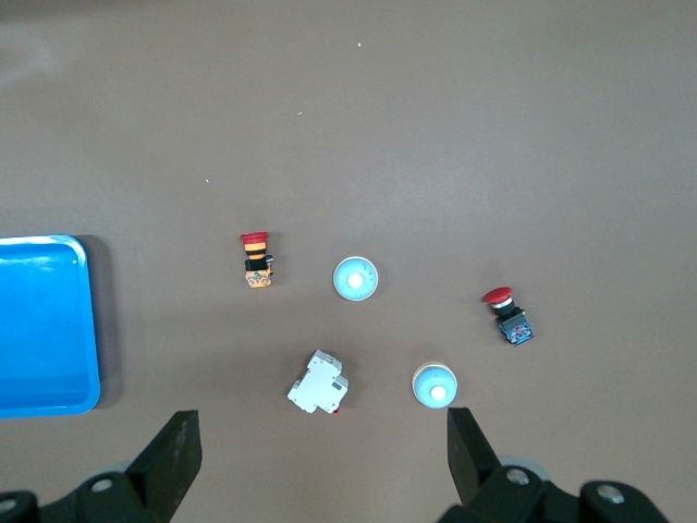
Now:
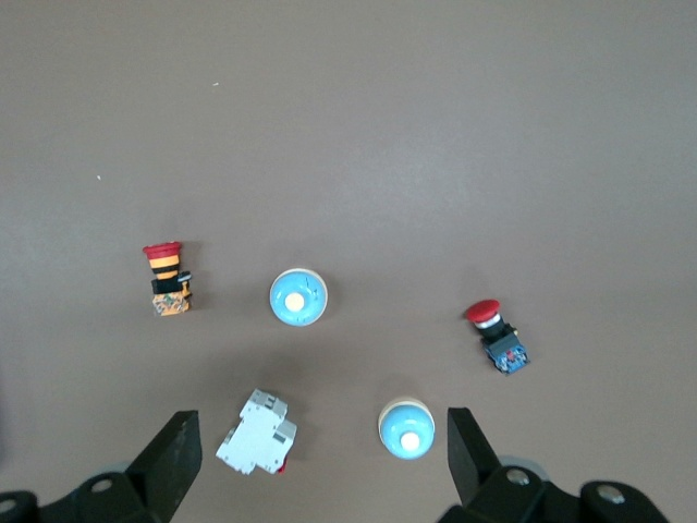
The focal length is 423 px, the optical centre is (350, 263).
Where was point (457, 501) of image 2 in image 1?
on the gripper
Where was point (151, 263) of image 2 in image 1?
[246, 247]
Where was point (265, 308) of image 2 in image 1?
[329, 286]
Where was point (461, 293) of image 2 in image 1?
[481, 281]
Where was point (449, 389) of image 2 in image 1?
[469, 356]
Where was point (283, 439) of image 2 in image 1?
[340, 387]
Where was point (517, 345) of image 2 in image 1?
[524, 323]
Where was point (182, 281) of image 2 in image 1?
[268, 262]
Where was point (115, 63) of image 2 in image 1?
[225, 95]
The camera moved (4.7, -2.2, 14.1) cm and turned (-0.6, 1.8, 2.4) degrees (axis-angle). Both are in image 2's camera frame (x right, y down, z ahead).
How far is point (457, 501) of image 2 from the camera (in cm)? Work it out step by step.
Same point in image 1: it moves with the camera, so can't triangulate
Depth by eye ≈ 49.9 cm
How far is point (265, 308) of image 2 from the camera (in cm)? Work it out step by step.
Same point in image 1: (329, 286)
Lens distortion: small
Without the rotation = (329, 286) rotated by (0.6, -1.8, -2.4) degrees = (317, 283)
Shift in x = 317 − 265 = 52 px
Pixels from centre = 317 − 350 = -33 px
Depth = (focal length × move right − pixels from centre × move ahead) / shift = (423 × 4.7 − (-33) × 14.1) / 52 = (1988.1 − (-465.3)) / 52 = 2453.4 / 52 = 47.2 cm
